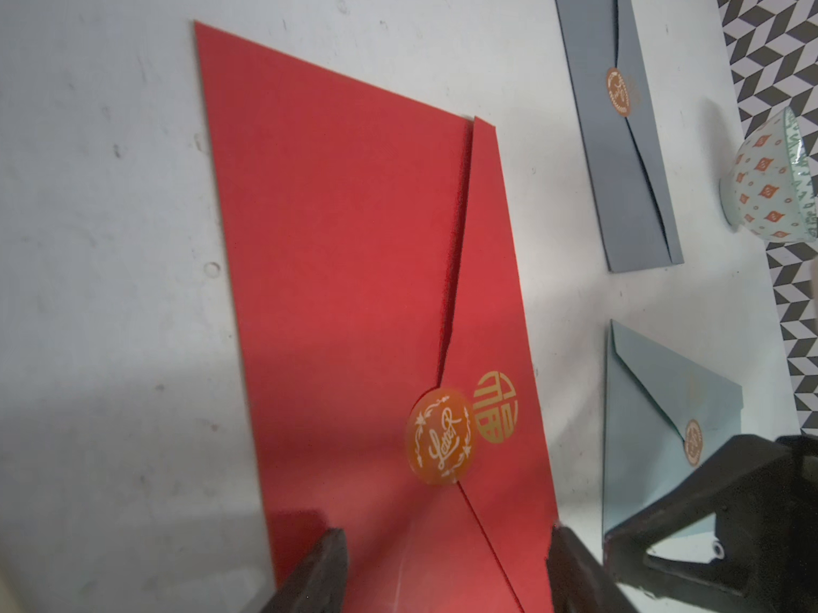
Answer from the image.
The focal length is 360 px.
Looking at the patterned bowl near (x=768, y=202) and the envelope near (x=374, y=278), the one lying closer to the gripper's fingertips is the envelope.
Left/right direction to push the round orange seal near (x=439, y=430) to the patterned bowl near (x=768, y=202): right.
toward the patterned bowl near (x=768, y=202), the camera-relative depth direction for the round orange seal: farther
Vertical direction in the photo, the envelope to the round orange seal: down.
